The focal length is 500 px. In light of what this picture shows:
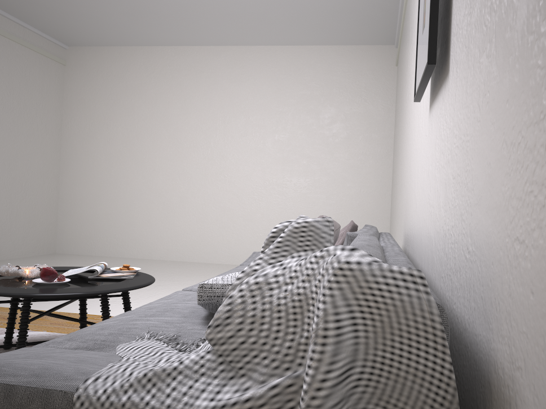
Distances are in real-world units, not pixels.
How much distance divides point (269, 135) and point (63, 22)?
3.13m

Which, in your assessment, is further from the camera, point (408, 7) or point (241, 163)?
point (241, 163)

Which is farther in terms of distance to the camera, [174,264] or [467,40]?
[174,264]

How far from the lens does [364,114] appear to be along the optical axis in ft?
23.0

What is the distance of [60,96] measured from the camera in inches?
310

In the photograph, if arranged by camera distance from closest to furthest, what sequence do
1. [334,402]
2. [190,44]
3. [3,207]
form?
[334,402] < [3,207] < [190,44]

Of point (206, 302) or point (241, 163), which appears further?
point (241, 163)

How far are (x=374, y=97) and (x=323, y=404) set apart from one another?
6.61m

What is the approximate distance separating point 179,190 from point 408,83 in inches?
173

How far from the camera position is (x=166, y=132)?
299 inches

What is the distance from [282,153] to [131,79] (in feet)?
8.56

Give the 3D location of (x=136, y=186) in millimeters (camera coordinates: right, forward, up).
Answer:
(-2056, 7674, 276)

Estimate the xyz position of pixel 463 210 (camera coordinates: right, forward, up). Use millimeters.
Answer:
(472, 1217, -15)

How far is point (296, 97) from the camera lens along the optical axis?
23.6 ft

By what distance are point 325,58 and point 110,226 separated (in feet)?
13.3

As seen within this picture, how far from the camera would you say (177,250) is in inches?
296

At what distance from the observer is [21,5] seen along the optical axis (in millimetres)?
6371

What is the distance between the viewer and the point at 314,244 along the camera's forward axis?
1114 mm

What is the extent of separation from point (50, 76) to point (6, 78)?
92 centimetres

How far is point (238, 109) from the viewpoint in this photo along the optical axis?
7.37 metres

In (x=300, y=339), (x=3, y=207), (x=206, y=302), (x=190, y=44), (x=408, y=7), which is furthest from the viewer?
(x=190, y=44)

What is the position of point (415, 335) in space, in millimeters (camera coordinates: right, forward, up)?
(239, 824, -220)

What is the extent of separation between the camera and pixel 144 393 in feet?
3.01
